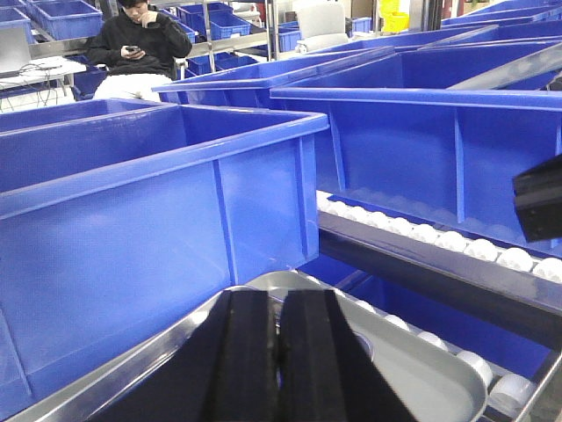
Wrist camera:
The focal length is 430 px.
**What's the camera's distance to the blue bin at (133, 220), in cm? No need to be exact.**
36

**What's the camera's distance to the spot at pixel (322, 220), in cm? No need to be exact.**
64

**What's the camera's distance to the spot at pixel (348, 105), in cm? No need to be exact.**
59

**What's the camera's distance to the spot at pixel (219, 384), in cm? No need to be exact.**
8

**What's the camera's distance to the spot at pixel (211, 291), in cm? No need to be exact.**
43

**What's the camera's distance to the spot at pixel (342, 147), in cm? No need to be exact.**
64

